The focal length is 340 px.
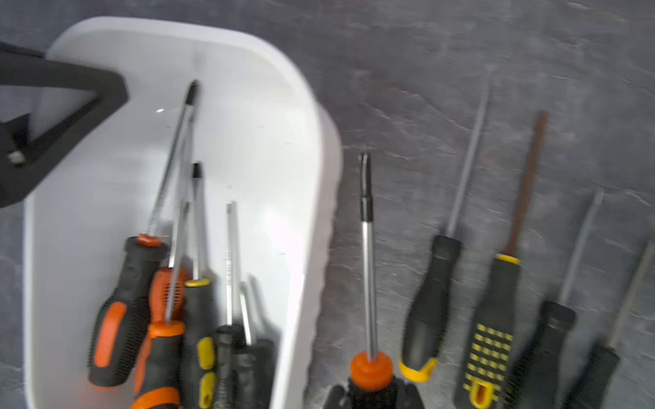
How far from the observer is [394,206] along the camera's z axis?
234 mm

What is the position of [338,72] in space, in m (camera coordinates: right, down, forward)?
(0.010, -0.092, 0.255)

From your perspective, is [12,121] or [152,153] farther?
[152,153]

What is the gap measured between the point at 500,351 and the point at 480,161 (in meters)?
0.12

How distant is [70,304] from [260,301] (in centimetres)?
11.4

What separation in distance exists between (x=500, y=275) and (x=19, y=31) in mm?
446

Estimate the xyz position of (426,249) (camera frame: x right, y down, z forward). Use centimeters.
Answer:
(6.9, 2.9, 22.5)

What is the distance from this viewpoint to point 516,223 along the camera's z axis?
0.21 metres

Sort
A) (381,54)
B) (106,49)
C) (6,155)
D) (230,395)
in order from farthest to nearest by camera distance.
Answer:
(381,54)
(230,395)
(106,49)
(6,155)

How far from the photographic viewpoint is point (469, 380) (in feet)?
0.61

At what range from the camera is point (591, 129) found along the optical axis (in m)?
0.21

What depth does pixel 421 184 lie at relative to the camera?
23.1cm

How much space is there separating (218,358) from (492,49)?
0.888 feet

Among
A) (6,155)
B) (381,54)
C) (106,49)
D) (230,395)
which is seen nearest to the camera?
(6,155)

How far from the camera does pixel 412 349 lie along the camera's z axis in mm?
198

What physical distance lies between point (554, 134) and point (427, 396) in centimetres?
18.5

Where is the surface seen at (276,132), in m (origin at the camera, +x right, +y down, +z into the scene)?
(-0.033, -0.046, 0.238)

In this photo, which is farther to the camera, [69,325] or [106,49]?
[69,325]

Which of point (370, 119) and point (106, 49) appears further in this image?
point (370, 119)

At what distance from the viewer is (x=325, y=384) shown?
233 millimetres

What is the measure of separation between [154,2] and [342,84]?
17.9 centimetres

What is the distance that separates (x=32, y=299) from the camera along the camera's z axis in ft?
0.69

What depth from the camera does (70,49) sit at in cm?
18.8
